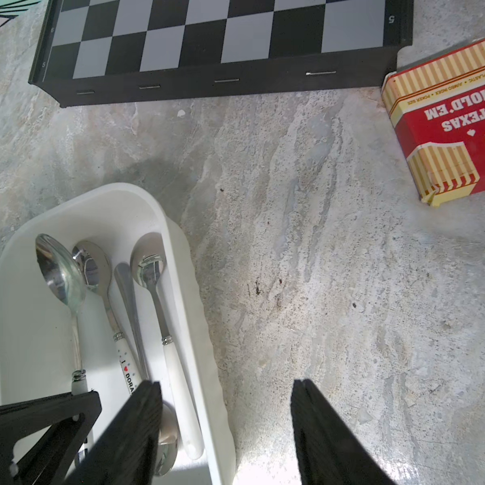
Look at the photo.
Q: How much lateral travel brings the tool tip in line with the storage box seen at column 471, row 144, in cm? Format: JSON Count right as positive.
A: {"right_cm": 16.5}
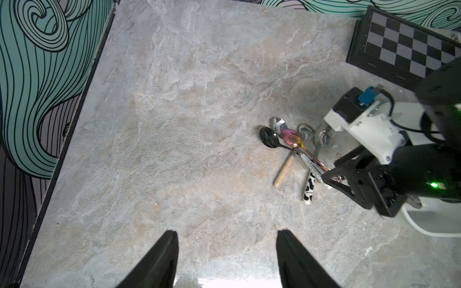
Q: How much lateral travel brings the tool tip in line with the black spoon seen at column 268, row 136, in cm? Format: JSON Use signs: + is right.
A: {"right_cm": 8.8}
